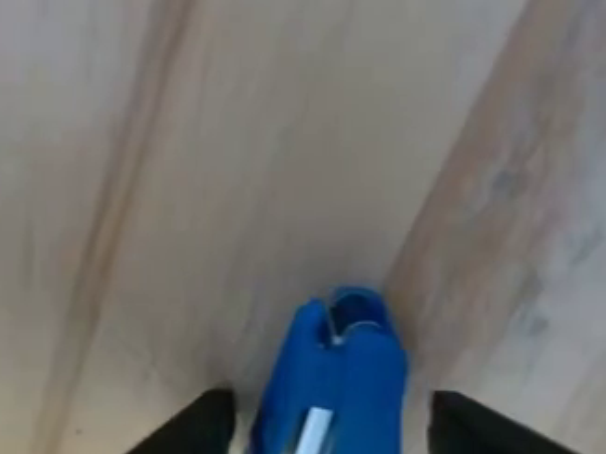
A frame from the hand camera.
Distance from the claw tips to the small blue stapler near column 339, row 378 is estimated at 2.1 centimeters.
